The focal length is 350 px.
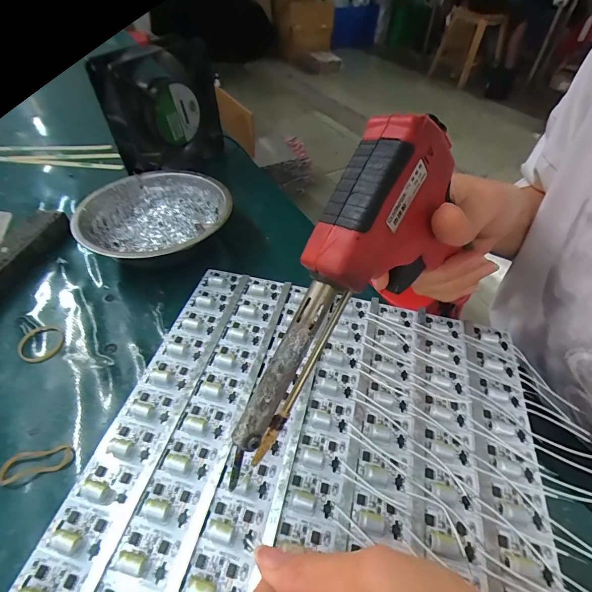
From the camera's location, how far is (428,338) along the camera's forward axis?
25.4cm

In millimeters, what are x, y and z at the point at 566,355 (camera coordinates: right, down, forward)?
(175, 39, 225)

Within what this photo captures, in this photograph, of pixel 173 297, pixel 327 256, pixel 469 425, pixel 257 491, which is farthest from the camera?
pixel 173 297

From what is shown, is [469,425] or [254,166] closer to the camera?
[469,425]

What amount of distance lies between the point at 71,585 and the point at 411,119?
0.26m

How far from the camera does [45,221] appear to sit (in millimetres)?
325

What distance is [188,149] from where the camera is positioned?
1.353 feet

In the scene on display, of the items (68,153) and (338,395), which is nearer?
(338,395)

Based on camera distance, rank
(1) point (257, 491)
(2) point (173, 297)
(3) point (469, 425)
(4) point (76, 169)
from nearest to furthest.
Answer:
(1) point (257, 491)
(3) point (469, 425)
(2) point (173, 297)
(4) point (76, 169)

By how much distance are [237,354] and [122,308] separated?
0.356 feet

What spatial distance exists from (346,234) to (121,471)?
0.18 metres

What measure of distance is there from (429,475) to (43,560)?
0.652 feet

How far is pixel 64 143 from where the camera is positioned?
49.5 cm

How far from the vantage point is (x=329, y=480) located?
0.623ft

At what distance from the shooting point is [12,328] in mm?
263

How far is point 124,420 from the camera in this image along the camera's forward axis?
0.21m

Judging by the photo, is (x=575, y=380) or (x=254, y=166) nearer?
(x=575, y=380)

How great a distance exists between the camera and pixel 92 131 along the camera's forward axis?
41.8cm

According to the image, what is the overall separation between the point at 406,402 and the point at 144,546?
0.16 metres

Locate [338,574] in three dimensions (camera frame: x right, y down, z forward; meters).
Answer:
(0.015, 0.101, 0.126)

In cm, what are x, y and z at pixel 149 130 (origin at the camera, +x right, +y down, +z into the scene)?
(-15.5, -17.6, 36.9)

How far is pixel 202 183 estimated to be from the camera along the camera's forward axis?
337mm

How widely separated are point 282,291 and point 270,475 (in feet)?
0.45
